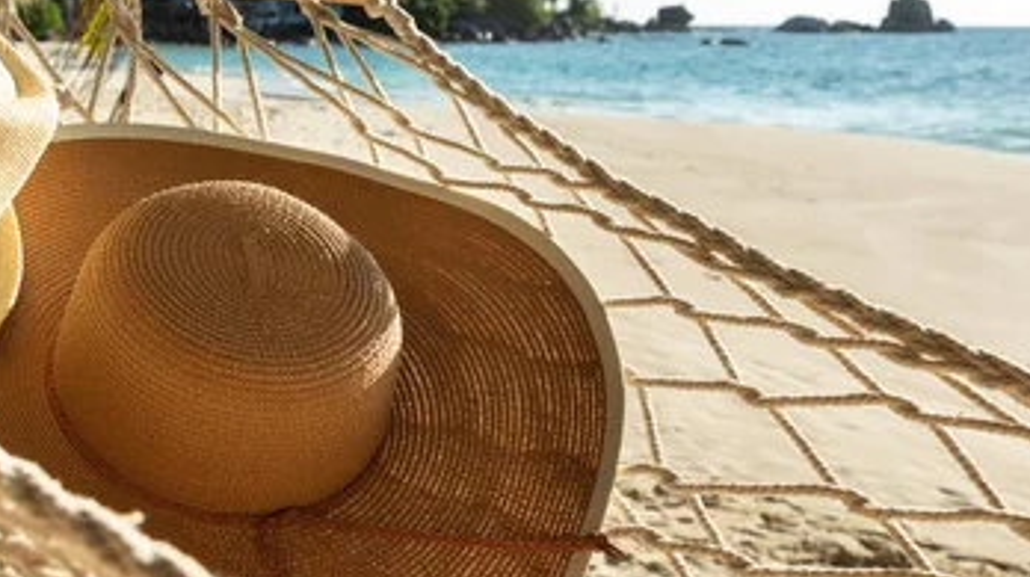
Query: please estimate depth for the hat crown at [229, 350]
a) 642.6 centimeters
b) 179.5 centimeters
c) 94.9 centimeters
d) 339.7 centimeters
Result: c
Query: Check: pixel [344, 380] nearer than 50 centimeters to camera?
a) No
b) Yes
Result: a
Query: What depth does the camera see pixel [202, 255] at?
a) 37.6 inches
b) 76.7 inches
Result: a
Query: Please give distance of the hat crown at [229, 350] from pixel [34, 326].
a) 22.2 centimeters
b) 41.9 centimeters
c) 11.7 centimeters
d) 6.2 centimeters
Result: c
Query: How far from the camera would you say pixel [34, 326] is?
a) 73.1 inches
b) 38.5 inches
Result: b
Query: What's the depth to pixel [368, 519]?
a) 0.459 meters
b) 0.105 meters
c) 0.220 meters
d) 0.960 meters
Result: d
